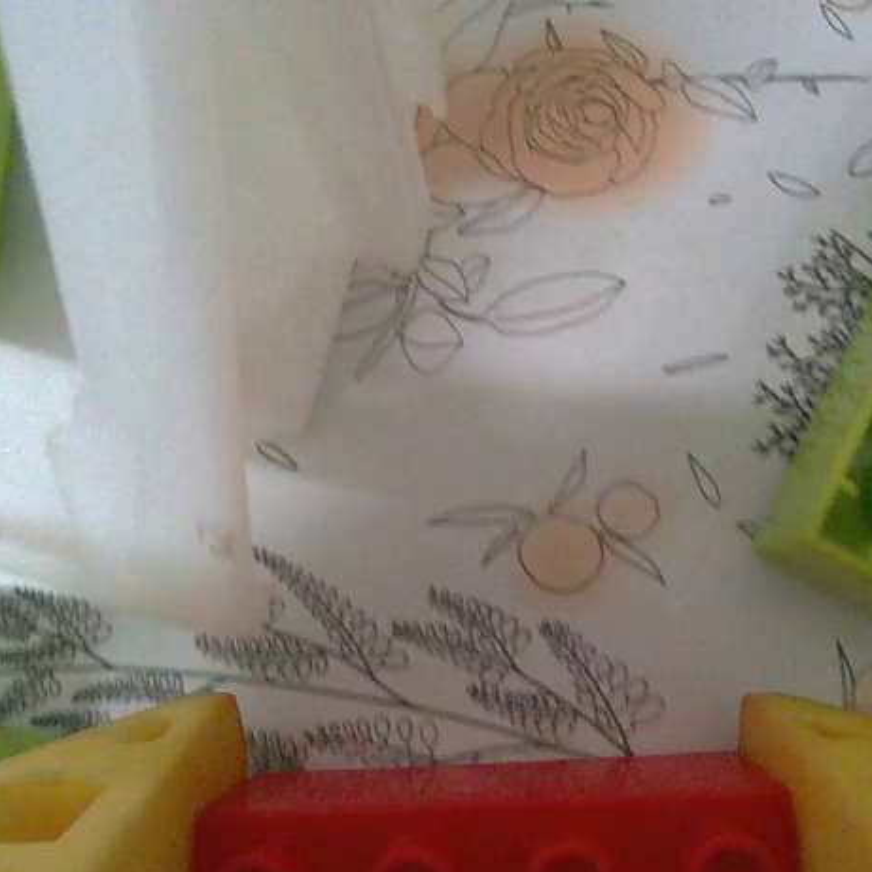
the red lego brick at (x=498, y=833) fingertip range (m) ... 0.021
